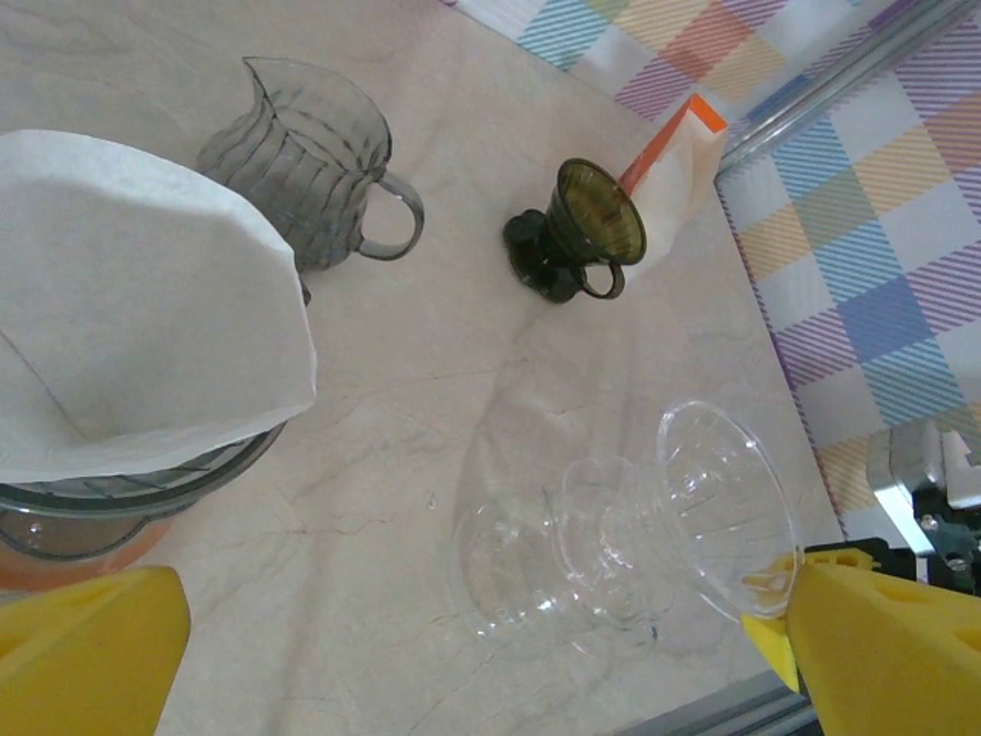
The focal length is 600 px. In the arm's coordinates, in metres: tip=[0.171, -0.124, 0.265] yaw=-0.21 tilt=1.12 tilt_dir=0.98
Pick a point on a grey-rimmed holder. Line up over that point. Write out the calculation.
Grey-rimmed holder: at (108, 494)
Where the gripper would land: (139, 680)
Offset right in the picture ≈ -0.046 m
Offset up in the picture ≈ 0.031 m
Picture right, in the arm's axes = (cos(yaw), sin(yaw)) = (cos(-0.21), sin(-0.21)) = (0.978, -0.208)
Picture up, in the arm's axes = (-sin(yaw), cos(yaw)) = (0.208, 0.978)
Move = offset right × picture right + offset up × picture up = -0.046 × (0.978, -0.208) + 0.031 × (0.208, 0.978) = (-0.039, 0.040) m
Target = tip + move = (0.171, -0.124) + (-0.039, 0.040) = (0.132, -0.084) m
Distance to move = √((-0.039)² + 0.040²) = 0.056 m
Already lined up (within 0.02 m)? 0.056 ≥ 0.02, so no
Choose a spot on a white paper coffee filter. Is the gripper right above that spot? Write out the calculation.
White paper coffee filter: at (146, 315)
Where the gripper would land: (139, 680)
Offset right in the picture ≈ -0.050 m
Offset up in the picture ≈ 0.095 m
Picture right, in the arm's axes = (cos(yaw), sin(yaw)) = (cos(-0.21), sin(-0.21)) = (0.978, -0.208)
Picture up, in the arm's axes = (-sin(yaw), cos(yaw)) = (0.208, 0.978)
Move = offset right × picture right + offset up × picture up = -0.050 × (0.978, -0.208) + 0.095 × (0.208, 0.978) = (-0.029, 0.103) m
Target = tip + move = (0.171, -0.124) + (-0.029, 0.103) = (0.142, -0.021) m
Distance to move = √((-0.029)² + 0.103²) = 0.107 m
Lined up (within 0.02 m)? 0.107 ≥ 0.02, so no
